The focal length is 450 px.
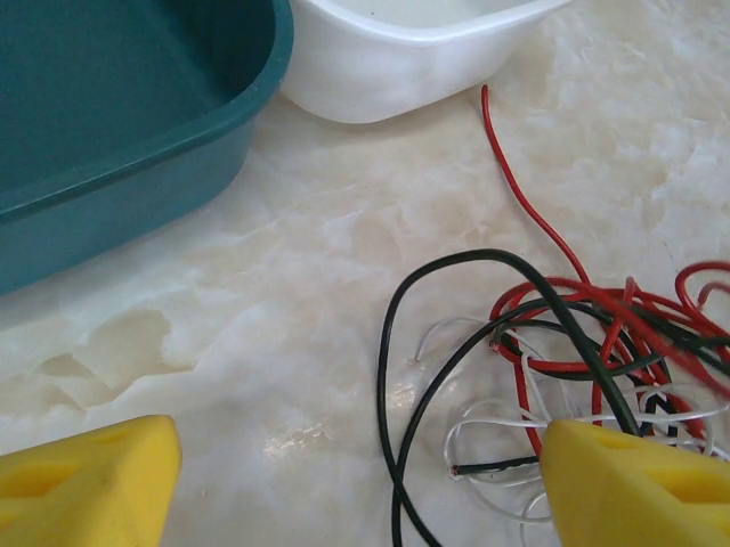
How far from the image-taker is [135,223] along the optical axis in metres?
0.143

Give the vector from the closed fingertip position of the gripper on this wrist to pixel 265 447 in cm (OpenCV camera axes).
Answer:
(-3.2, 2.4, 5.8)

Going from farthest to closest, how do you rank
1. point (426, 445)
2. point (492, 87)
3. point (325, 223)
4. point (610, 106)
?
1. point (610, 106)
2. point (492, 87)
3. point (325, 223)
4. point (426, 445)

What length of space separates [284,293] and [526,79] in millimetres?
197

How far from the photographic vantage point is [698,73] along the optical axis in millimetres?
318

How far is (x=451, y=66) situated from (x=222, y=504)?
181 millimetres

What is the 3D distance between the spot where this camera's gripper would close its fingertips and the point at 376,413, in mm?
75

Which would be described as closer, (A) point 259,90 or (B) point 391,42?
(A) point 259,90

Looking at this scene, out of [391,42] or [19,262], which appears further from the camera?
[391,42]

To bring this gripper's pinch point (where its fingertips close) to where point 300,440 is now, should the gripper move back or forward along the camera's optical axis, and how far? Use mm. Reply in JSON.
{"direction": "forward", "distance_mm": 62}

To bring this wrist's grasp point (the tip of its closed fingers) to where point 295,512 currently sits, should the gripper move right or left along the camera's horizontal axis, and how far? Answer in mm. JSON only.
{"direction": "left", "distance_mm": 21}

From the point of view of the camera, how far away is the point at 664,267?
238mm

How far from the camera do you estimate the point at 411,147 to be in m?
0.217

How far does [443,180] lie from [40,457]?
0.187 meters

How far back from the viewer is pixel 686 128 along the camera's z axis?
0.951 feet

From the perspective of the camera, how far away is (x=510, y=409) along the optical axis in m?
0.183

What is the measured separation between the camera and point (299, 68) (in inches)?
6.89

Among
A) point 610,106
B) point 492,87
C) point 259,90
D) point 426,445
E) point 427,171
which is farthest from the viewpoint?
point 610,106

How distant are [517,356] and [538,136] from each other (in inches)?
5.13

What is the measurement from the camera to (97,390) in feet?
0.472

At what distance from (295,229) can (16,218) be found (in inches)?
3.98

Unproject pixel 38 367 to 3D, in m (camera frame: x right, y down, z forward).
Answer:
(-0.102, 0.029, 0.141)

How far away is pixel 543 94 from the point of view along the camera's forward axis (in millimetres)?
261

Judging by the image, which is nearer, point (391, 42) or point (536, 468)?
point (391, 42)

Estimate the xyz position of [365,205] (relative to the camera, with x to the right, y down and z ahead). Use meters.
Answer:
(0.004, -0.032, 0.198)

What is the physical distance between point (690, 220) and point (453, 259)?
0.538 feet

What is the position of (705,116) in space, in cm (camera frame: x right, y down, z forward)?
(23.6, -10.9, 30.1)
